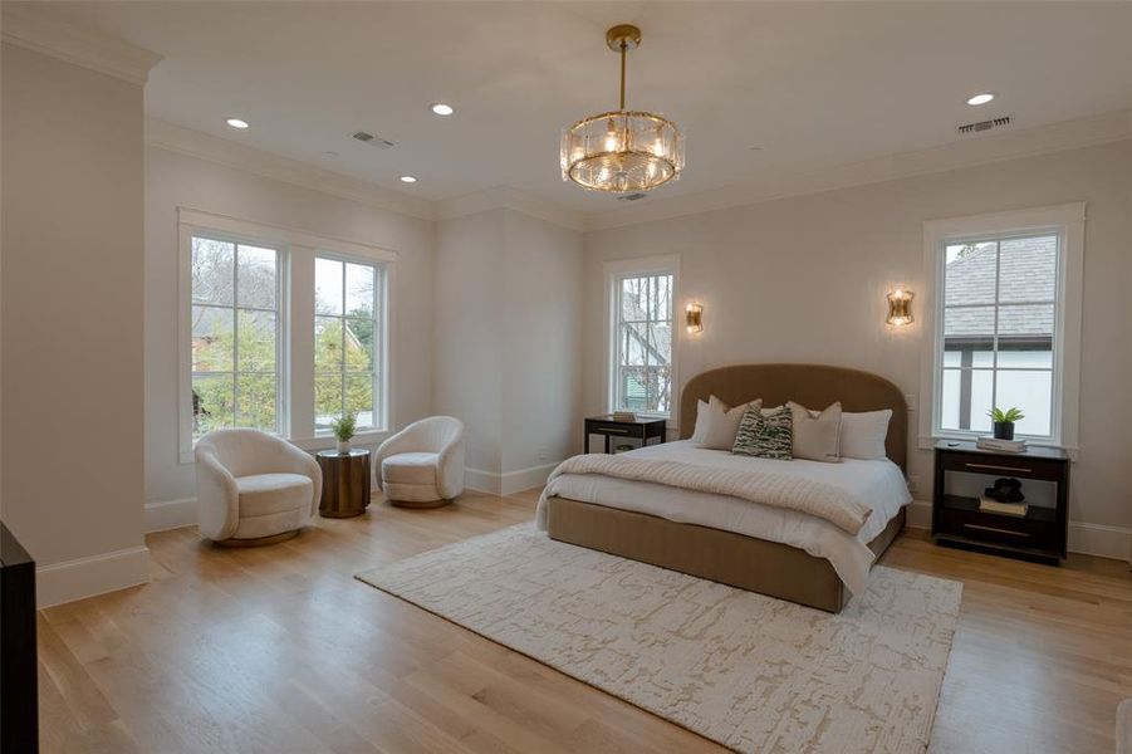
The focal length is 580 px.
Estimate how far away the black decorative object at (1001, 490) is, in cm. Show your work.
Opposite edges: (983, 493), (1023, 493)
Actual span ≈ 29.0 cm
Span in pixels = 1023 - 983 = 40 px
Depth = focal length · actual span / span in pixels = 580 · 29.0 / 40 = 420.5 cm
